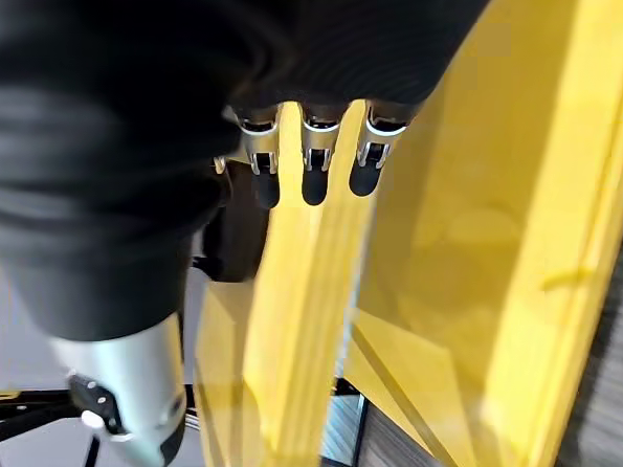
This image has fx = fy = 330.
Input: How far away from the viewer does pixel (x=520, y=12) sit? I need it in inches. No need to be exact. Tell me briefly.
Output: Seen from the camera, pixel (x=520, y=12) lies at a depth of 18 in.
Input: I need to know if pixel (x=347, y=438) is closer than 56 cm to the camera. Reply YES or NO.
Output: NO
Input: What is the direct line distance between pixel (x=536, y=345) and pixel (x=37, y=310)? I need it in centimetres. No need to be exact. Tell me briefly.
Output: The distance from pixel (x=536, y=345) to pixel (x=37, y=310) is 46 cm.
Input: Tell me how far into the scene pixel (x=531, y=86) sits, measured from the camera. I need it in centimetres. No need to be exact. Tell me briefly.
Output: The distance from the camera to pixel (x=531, y=86) is 43 cm.
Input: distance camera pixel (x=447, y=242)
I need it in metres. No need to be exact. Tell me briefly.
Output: Along the camera's viewing axis, pixel (x=447, y=242) is 0.53 m out.
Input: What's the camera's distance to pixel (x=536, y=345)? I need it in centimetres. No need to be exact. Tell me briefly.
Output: The range from the camera to pixel (x=536, y=345) is 39 cm.
